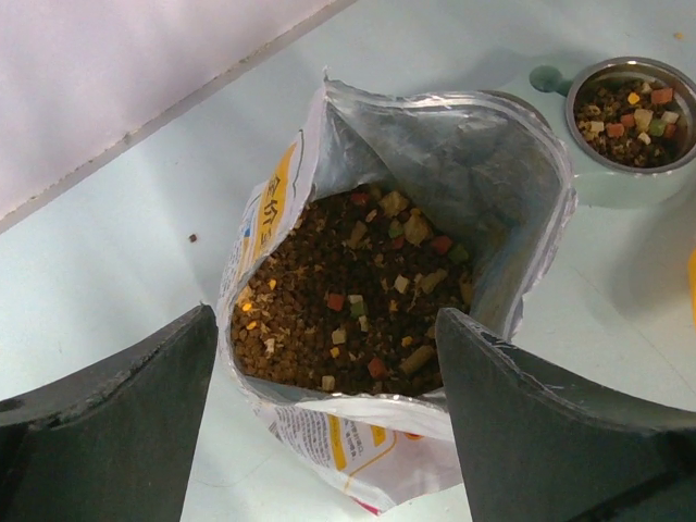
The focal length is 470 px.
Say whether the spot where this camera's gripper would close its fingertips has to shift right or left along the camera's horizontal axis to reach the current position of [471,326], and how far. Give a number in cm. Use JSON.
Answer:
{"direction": "right", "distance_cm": 4.1}

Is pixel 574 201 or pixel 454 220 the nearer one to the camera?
pixel 574 201

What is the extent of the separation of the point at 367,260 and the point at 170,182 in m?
0.289

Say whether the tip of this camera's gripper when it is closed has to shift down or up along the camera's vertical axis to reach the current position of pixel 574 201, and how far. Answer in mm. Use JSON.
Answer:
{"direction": "up", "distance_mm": 45}

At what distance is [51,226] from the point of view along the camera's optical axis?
547 millimetres

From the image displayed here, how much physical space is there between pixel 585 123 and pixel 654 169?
0.277ft

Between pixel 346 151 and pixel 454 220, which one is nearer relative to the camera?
pixel 346 151

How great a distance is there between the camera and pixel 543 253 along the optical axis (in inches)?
8.68

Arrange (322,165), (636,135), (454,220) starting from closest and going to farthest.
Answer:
(322,165), (454,220), (636,135)

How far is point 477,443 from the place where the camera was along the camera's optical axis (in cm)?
11.0

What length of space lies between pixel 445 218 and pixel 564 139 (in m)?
0.195

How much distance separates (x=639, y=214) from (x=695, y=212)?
55mm

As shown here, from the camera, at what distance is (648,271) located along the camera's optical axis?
0.481 metres

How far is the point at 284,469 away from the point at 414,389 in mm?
182

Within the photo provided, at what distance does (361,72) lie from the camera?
1.874 feet

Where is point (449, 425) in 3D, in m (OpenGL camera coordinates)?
(0.044, -0.071, -0.203)

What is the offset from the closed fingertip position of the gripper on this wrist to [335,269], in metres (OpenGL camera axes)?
(-0.002, 0.011, -0.253)

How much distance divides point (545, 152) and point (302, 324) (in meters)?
0.231

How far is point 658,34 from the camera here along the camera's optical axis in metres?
0.554

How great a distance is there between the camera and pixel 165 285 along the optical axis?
1.690 ft

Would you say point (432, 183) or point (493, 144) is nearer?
point (493, 144)

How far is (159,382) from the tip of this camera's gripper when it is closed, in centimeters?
5.9

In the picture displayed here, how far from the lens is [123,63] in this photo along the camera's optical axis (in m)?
0.499

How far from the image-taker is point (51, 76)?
1.509ft

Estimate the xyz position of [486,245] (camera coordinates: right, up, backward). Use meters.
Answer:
(0.106, 0.012, -0.363)

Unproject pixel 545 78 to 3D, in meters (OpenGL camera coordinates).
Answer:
(0.205, 0.190, -0.494)

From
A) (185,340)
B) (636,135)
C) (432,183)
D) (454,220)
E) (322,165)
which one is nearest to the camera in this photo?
(185,340)
